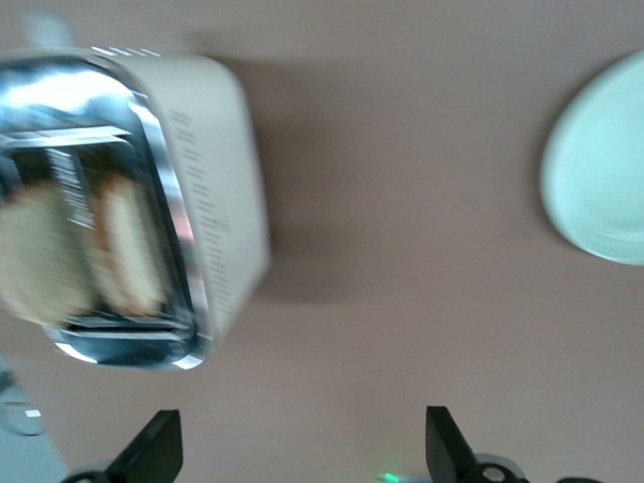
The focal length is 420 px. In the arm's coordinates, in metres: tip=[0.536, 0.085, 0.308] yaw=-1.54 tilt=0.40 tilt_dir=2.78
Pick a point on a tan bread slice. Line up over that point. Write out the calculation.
Tan bread slice: pixel (43, 280)
Going straight down, the gripper lands at: (368, 188)
Error right in the image ≈ -0.219 m
Error up in the image ≈ -0.011 m
Image right, in the arm's axes = (cos(yaw), sin(yaw)) = (cos(-1.54), sin(-1.54)) = (0.031, -1.000)
Image up, in the arm's axes = (-sin(yaw), cos(yaw)) = (1.000, 0.031)
Move = error right × image right + error up × image up = -0.219 × (0.031, -1.000) + (-0.011) × (1.000, 0.031) = (-0.018, 0.219) m
Target = tip + move = (0.536, 0.085) + (-0.018, 0.219) = (0.518, 0.304) m
Length of the move = √((-0.018)² + 0.219²) = 0.220 m
Already lined up (within 0.02 m)? 0.220 ≥ 0.02, so no
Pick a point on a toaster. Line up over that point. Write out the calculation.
Toaster: pixel (161, 118)
Going straight down, the gripper lands at: (368, 188)
Error right in the image ≈ -0.122 m
Error up in the image ≈ 0.096 m
Image right, in the arm's axes = (cos(yaw), sin(yaw)) = (cos(-1.54), sin(-1.54)) = (0.031, -1.000)
Image up, in the arm's axes = (-sin(yaw), cos(yaw)) = (1.000, 0.031)
Move = error right × image right + error up × image up = -0.122 × (0.031, -1.000) + 0.096 × (1.000, 0.031) = (0.092, 0.125) m
Target = tip + move = (0.536, 0.085) + (0.092, 0.125) = (0.628, 0.210) m
Length of the move = √(0.092² + 0.125²) = 0.155 m
Already lined up (within 0.02 m)? 0.155 ≥ 0.02, so no
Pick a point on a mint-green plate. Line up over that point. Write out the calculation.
Mint-green plate: pixel (605, 178)
Going straight down, the gripper lands at: (368, 188)
Error right in the image ≈ 0.229 m
Error up in the image ≈ 0.018 m
Image right, in the arm's axes = (cos(yaw), sin(yaw)) = (cos(-1.54), sin(-1.54)) = (0.031, -1.000)
Image up, in the arm's axes = (-sin(yaw), cos(yaw)) = (1.000, 0.031)
Move = error right × image right + error up × image up = 0.229 × (0.031, -1.000) + 0.018 × (1.000, 0.031) = (0.025, -0.228) m
Target = tip + move = (0.536, 0.085) + (0.025, -0.228) = (0.561, -0.143) m
Length of the move = √(0.025² + (-0.228)²) = 0.229 m
Already lined up (within 0.02 m)? 0.229 ≥ 0.02, so no
